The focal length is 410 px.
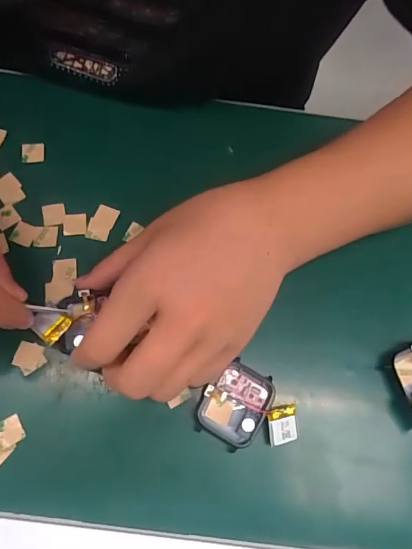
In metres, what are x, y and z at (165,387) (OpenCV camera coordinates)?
(-0.021, 0.058, 0.207)

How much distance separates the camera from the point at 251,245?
0.213 m

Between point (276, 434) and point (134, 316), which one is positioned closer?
point (134, 316)

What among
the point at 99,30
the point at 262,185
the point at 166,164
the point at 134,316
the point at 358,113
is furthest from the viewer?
the point at 358,113

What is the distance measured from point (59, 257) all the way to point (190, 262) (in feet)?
0.378

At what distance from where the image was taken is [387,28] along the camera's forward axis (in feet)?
1.283

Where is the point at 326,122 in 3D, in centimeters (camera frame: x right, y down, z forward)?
(8.7, -11.1, 29.4)

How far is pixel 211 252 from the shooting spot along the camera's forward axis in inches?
8.05

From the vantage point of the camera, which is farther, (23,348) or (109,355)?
(23,348)

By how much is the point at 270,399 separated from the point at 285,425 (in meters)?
0.017

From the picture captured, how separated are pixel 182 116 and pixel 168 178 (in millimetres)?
50

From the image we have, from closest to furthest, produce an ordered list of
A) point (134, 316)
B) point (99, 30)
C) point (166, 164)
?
point (134, 316), point (99, 30), point (166, 164)

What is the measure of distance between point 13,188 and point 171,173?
0.122 metres

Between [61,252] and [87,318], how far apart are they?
52mm

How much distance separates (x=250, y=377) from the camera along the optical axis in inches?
9.75

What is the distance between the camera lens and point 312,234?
0.774 ft

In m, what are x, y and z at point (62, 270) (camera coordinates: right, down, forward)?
(-0.095, -0.003, 0.269)

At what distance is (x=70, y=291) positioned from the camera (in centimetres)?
26.6

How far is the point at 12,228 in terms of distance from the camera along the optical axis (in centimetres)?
27.7

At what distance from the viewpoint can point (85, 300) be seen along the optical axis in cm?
25.4

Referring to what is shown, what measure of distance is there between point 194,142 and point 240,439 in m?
0.228

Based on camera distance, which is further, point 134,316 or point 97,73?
point 97,73

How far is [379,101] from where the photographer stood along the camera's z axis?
0.405m
